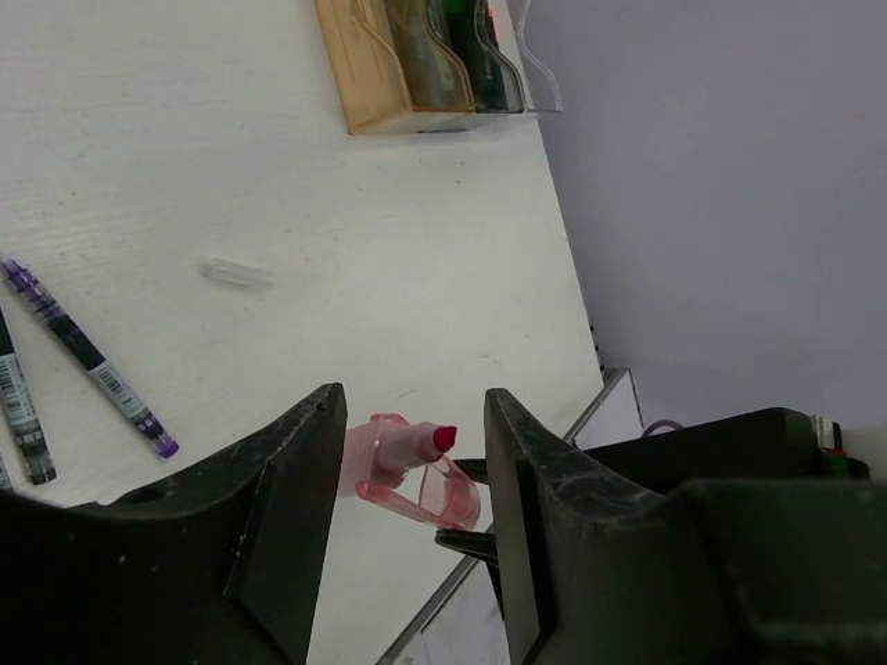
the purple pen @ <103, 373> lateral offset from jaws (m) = 0.151 left
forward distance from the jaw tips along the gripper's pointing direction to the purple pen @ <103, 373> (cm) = 6.5
